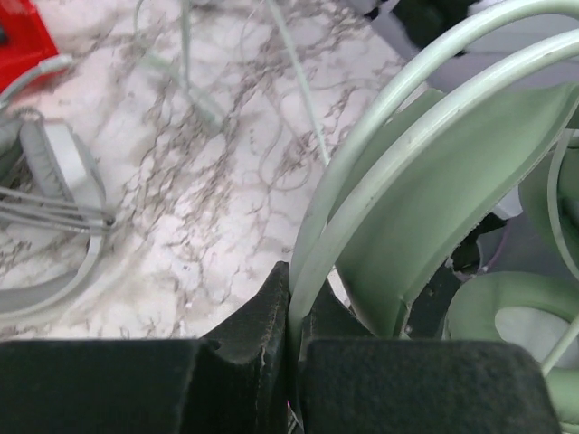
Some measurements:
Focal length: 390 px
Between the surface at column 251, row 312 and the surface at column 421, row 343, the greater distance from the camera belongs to the surface at column 251, row 312.
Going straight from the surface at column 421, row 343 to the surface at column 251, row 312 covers 6.6 centimetres.
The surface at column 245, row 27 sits 64.9 centimetres from the camera.
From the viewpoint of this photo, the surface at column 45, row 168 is 38.4 centimetres away.
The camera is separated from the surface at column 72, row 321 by 43.8 centimetres.
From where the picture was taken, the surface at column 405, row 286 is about 10.2 centimetres away.
